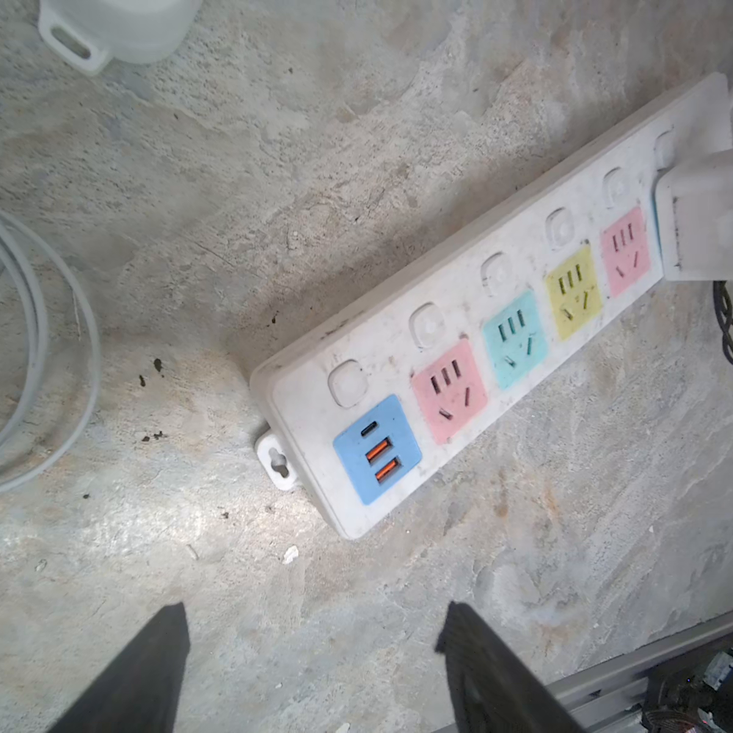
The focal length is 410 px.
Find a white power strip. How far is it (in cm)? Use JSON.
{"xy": [375, 398], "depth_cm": 16.2}
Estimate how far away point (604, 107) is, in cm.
22.8
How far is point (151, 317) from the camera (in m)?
0.15
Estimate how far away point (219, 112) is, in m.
0.15
